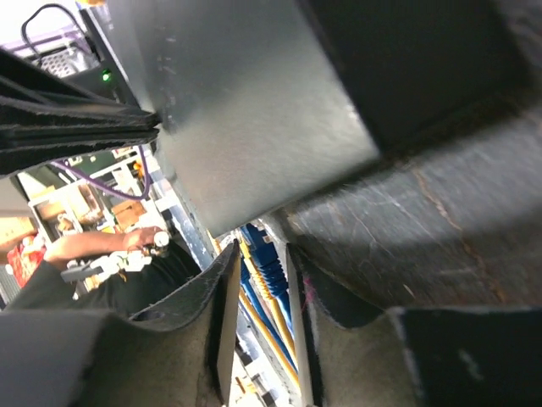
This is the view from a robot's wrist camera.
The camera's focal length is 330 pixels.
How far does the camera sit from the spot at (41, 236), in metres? ~2.870 m
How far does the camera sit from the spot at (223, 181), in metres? ~0.099 m
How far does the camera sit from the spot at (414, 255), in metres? ~0.077 m
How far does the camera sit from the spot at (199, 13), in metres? ~0.057 m
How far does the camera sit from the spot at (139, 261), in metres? ~0.925 m
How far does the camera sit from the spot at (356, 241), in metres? ~0.098 m
